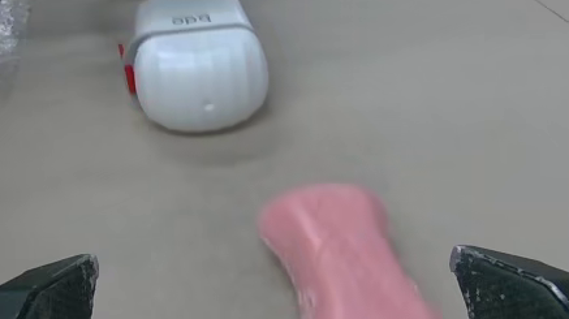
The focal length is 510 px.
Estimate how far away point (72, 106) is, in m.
0.277
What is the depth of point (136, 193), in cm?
22.2
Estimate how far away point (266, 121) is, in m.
0.256
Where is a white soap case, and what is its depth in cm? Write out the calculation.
Pixel: (195, 55)
Endpoints: (135, 80), (255, 36)
Apparent span = √((255 - 135)² + (80 - 36)²) = 128 px
True span ≈ 6.0 cm
Depth = focal length · true span / apparent span = 510 · 6.0 / 128 = 23.9 cm
